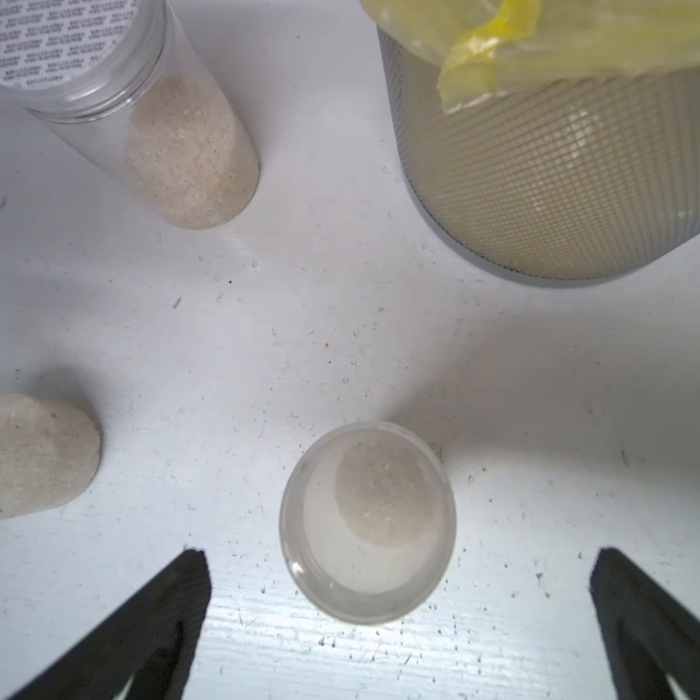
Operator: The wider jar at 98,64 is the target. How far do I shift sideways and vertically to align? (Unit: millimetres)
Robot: For the TCP to aim directly at the wider jar at 98,64, the required in-plane correction is 124 millimetres left and 112 millimetres up.
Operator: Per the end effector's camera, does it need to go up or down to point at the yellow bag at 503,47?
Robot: Aiming the end effector at the yellow bag at 503,47 requires, in the camera image, a move up.
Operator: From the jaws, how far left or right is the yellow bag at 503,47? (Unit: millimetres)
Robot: Measured left/right from the fingertips, the yellow bag at 503,47 sits 23 millimetres right.
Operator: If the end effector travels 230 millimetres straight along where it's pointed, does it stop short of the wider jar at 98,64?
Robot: No.
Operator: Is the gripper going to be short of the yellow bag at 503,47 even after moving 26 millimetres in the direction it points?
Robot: Yes.
